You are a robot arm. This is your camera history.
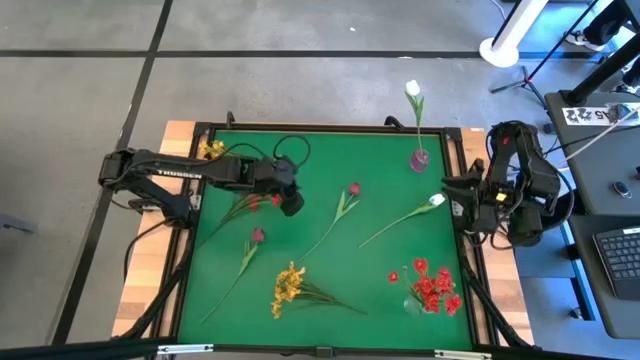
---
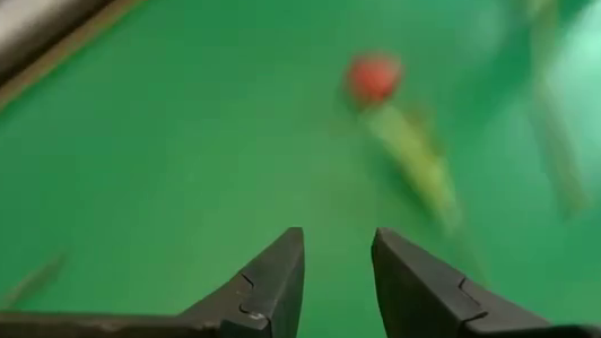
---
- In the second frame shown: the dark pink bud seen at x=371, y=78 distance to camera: 31 centimetres
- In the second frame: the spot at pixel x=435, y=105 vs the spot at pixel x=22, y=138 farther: The spot at pixel x=435, y=105
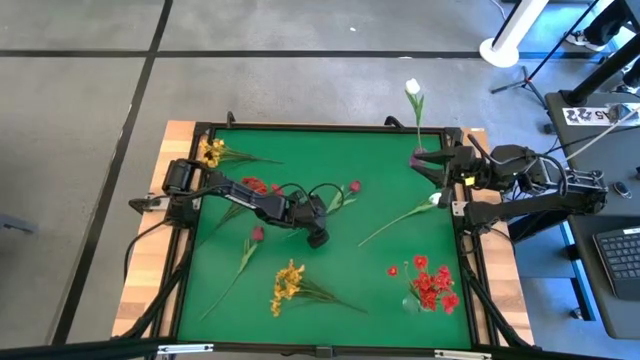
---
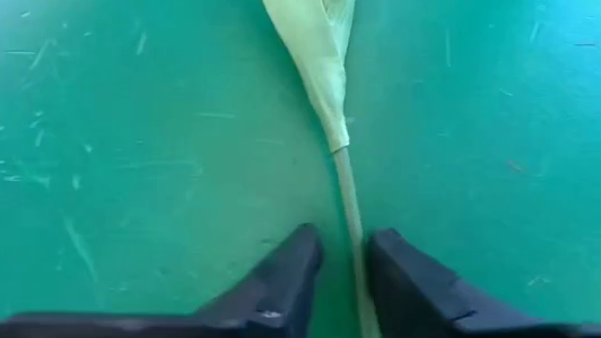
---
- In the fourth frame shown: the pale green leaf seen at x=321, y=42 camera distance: 9 centimetres
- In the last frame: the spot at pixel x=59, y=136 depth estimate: 10 centimetres
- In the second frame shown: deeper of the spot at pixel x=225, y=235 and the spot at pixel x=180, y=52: The spot at pixel x=180, y=52
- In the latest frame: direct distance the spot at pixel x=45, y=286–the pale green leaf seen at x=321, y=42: 10 centimetres
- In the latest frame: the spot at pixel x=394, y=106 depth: 10 centimetres
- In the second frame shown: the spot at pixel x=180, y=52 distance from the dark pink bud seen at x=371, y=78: 16 centimetres
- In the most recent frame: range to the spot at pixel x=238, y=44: 10 centimetres
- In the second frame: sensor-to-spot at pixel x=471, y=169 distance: 29 centimetres
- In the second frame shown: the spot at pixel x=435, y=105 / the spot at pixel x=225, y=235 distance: 20 centimetres
